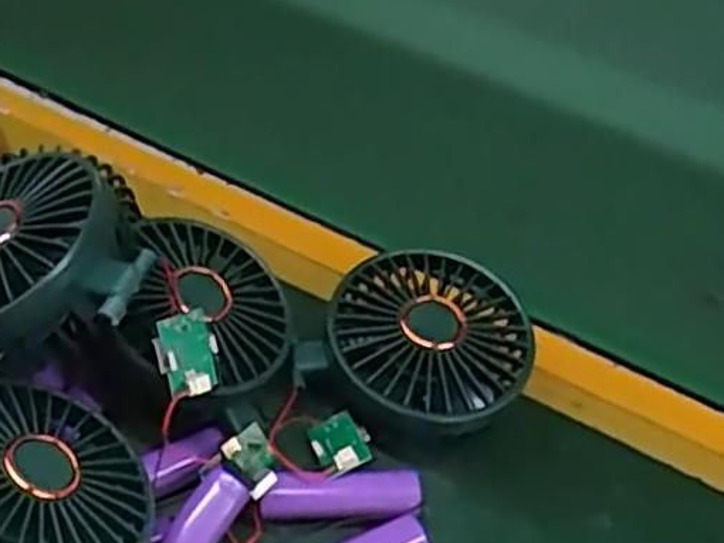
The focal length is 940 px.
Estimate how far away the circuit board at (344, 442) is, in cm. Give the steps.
Edges: (330, 415), (355, 470)
Real size: about 2.5 cm
Size in pixels = sqrt((355 - 330)^2 + (470 - 415)^2) = 60 px
Depth = focal length * real size / size in pixels = 940 * 2.5 / 60 = 39.2 cm
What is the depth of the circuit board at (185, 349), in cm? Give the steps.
Edges: (185, 310), (185, 397)
Real size: about 3.3 cm
Size in pixels = 397 - 310 = 87 px
Depth = focal length * real size / size in pixels = 940 * 3.3 / 87 = 35.7 cm
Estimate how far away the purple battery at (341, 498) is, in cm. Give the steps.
Edges: (260, 499), (423, 495)
Real size: about 6.7 cm
Size in pixels = sqrt((423 - 260)^2 + (499 - 495)^2) = 163 px
Depth = focal length * real size / size in pixels = 940 * 6.7 / 163 = 38.6 cm
